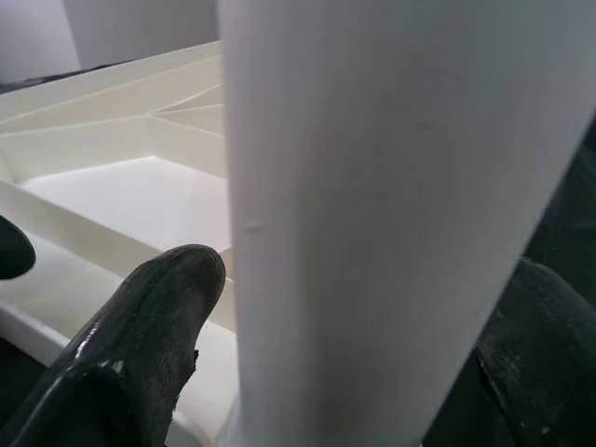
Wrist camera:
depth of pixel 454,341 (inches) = 3
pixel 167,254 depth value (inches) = 3
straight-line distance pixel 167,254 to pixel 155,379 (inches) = 1
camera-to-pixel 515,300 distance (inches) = 3
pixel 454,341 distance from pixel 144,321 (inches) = 2
